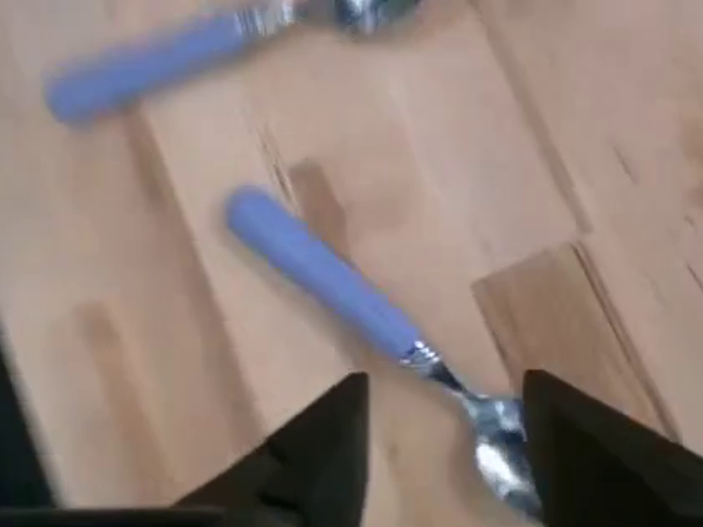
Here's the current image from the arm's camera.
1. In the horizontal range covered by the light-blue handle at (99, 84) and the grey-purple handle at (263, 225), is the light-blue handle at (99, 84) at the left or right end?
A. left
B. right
A. left
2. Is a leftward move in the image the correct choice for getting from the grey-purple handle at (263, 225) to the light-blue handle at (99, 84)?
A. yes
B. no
A. yes
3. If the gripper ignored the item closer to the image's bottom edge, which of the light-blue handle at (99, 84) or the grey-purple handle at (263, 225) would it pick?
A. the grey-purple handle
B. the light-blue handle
B. the light-blue handle
